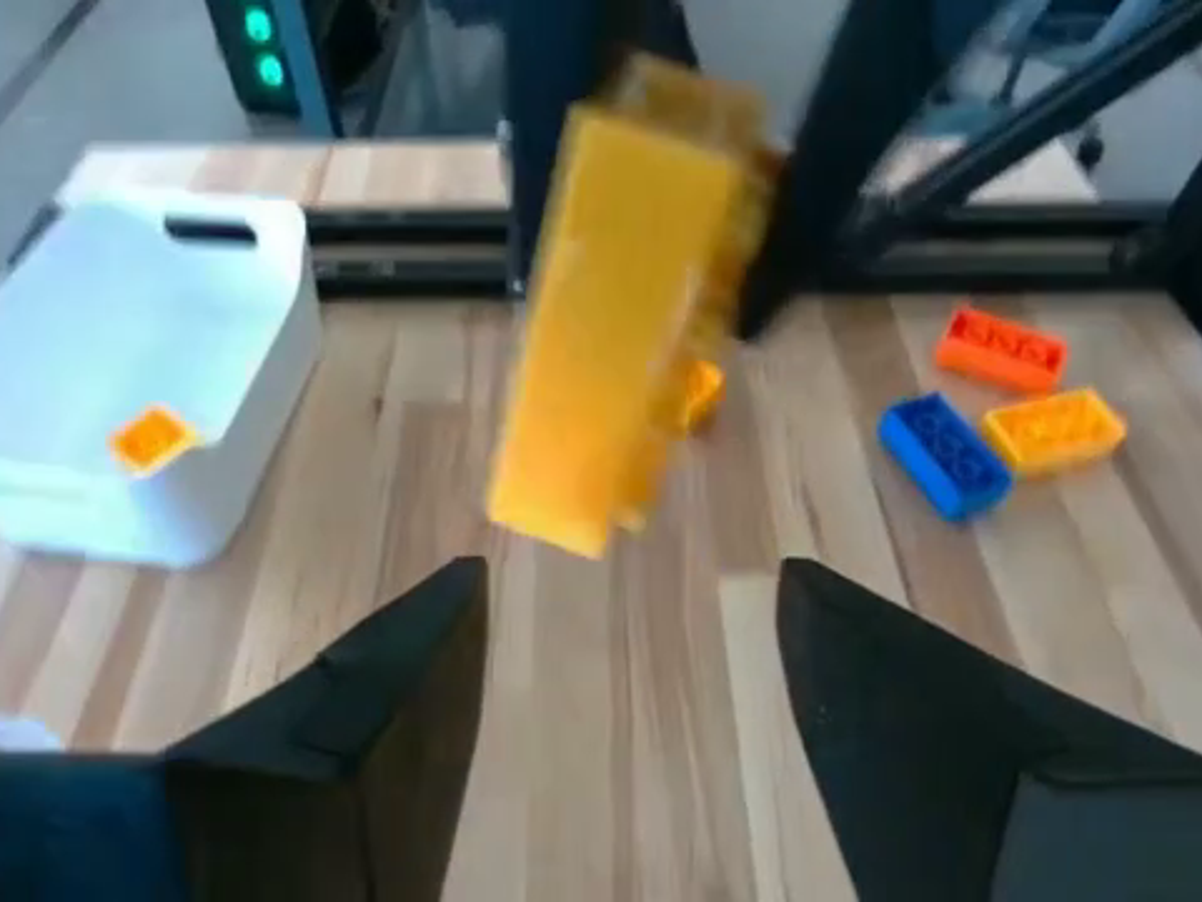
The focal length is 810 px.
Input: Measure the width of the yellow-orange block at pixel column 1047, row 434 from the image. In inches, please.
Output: 1.5 inches.
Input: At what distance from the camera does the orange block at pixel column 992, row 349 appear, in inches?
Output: 17.8 inches.
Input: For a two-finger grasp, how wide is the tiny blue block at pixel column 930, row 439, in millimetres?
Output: 39 millimetres.
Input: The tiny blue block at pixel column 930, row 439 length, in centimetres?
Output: 6.9 centimetres.
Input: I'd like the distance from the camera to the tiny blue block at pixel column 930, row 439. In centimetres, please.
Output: 41.3 centimetres.
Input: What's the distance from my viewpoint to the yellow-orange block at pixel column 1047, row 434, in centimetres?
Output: 41.6 centimetres.
